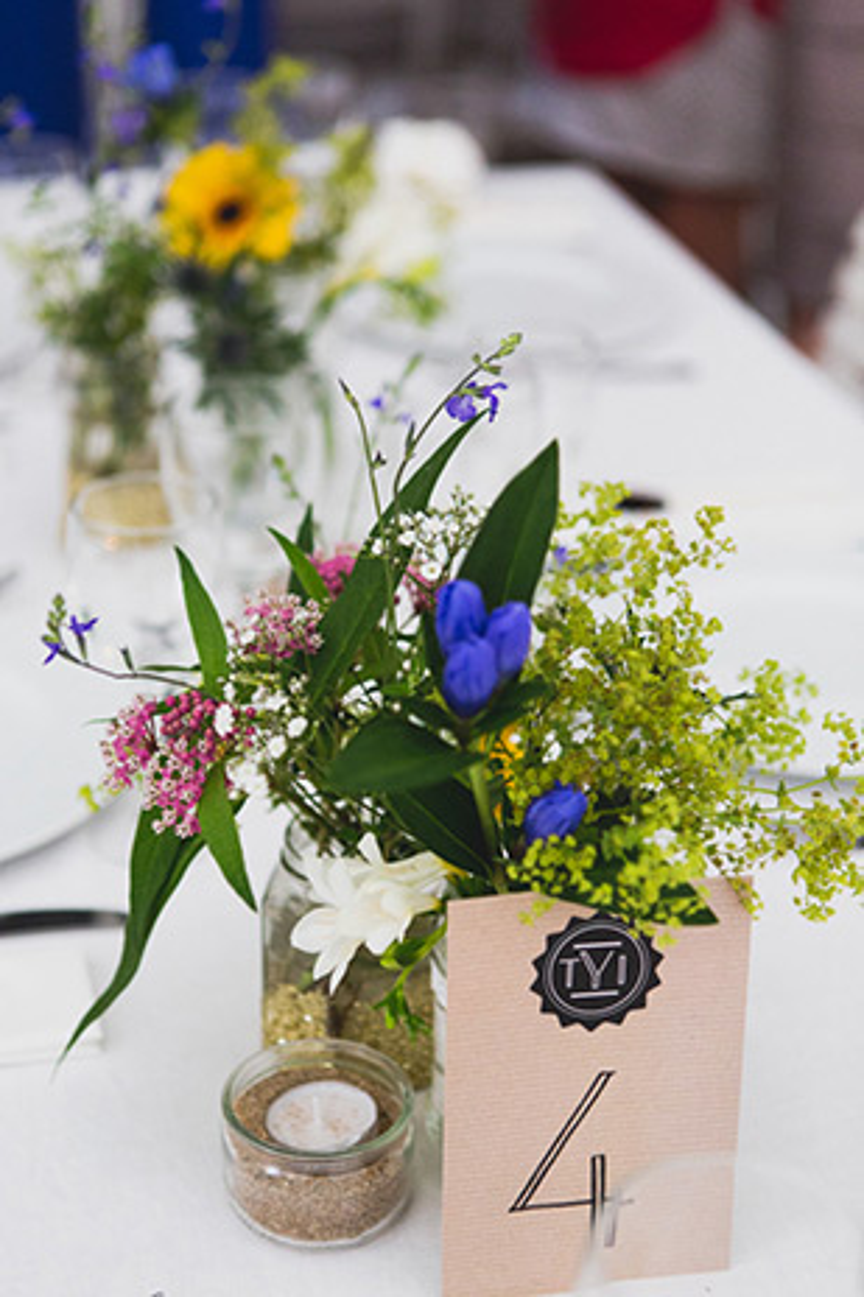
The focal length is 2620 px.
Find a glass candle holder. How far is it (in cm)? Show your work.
Pixel: (317, 1141)
Endpoints: (317, 1041), (320, 1245)
Size in pixels = sqrt((320 - 317)**2 + (1245 - 1041)**2) = 204 px
Actual size ~ 7.1 cm
Distance from the camera = focal length * actual size / size in pixels = 2620 * 7.1 / 204 = 91.2 cm
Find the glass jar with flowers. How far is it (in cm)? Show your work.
Pixel: (208, 289)
Endpoints: (202, 76), (241, 585)
Size in pixels = sqrt((241 - 202)**2 + (585 - 76)**2) = 510 px
Actual size ~ 29.3 cm
Distance from the camera = focal length * actual size / size in pixels = 2620 * 29.3 / 510 = 150.5 cm
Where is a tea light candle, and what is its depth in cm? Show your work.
Pixel: (322, 1116)
Endpoints: (267, 1122), (376, 1111)
Size in pixels = sqrt((376 - 267)**2 + (1122 - 1111)**2) = 110 px
Actual size ~ 3.9 cm
Distance from the camera = focal length * actual size / size in pixels = 2620 * 3.9 / 110 = 92.9 cm
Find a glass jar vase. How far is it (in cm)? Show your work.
Pixel: (314, 996)
Endpoints: (264, 898), (423, 1088)
Size in pixels = sqrt((423 - 264)**2 + (1088 - 898)**2) = 248 px
Actual size ~ 9.1 cm
Distance from the camera = focal length * actual size / size in pixels = 2620 * 9.1 / 248 = 96.1 cm
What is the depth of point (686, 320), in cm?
191.2
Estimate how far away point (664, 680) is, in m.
0.867
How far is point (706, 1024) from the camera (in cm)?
88.2
